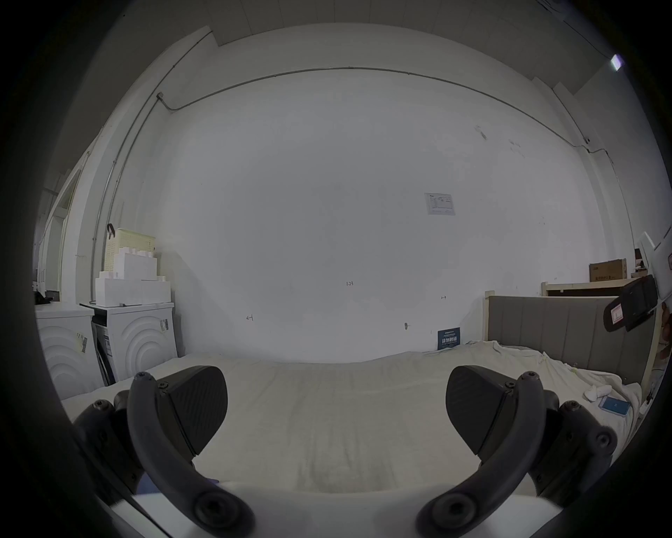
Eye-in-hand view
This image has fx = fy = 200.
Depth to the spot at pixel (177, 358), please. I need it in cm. About 89.2 cm.
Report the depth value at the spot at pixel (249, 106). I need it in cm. I'd say 132.2 cm.
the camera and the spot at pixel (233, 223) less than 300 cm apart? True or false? true
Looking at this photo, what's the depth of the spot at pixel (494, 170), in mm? It's 1256 mm away.
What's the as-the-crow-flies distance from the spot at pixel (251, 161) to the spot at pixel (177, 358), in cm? ~145.8 cm
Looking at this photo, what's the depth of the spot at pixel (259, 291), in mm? The camera is 1191 mm from the spot at pixel (259, 291).
